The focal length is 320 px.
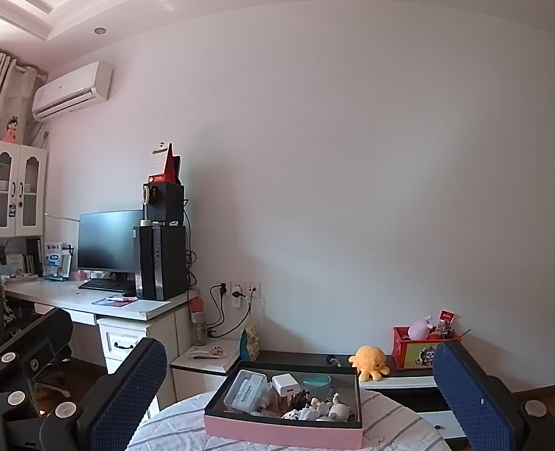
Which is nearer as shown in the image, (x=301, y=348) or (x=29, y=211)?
(x=301, y=348)

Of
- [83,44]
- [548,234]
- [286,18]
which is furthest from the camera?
[83,44]

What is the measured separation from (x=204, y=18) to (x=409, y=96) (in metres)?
1.46

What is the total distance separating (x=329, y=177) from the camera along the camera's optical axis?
166.4 centimetres

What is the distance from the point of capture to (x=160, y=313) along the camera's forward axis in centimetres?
133.9

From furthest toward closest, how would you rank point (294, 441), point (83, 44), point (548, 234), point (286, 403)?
point (83, 44) → point (548, 234) → point (286, 403) → point (294, 441)

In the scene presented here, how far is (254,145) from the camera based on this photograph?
1746 millimetres

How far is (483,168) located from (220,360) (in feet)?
5.69

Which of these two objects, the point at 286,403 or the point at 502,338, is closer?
the point at 286,403

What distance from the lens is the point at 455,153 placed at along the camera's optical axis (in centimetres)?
154.2

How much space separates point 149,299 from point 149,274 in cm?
12.2

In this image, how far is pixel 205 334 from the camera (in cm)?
165.6

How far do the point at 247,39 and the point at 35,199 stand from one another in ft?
6.46

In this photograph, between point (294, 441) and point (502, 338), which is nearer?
point (294, 441)

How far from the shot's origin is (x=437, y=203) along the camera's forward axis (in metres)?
1.55

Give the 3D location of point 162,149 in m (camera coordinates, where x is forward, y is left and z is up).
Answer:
(1.581, 0.608, 0.404)

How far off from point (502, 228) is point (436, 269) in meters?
0.48

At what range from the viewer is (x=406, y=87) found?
160.4 centimetres

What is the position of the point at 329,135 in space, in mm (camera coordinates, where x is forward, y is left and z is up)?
(1674, -274, 489)

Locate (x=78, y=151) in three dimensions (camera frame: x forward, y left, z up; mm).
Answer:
(2013, 1484, 574)

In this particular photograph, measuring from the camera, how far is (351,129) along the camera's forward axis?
5.426ft

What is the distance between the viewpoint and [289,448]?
445mm

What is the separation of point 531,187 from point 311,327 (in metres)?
1.55
